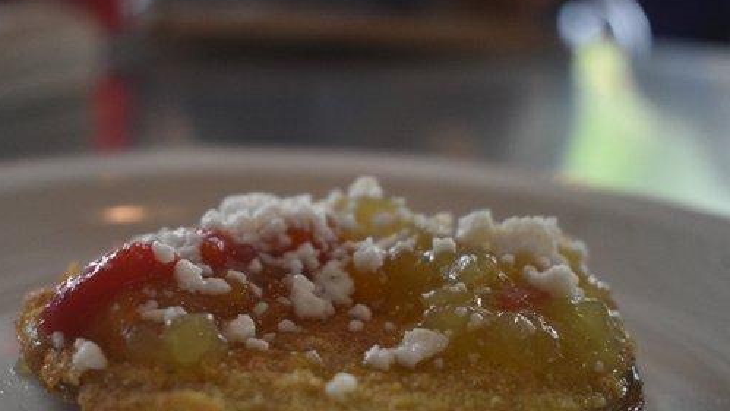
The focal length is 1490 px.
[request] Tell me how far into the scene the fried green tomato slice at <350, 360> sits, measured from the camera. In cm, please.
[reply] 20.2 cm
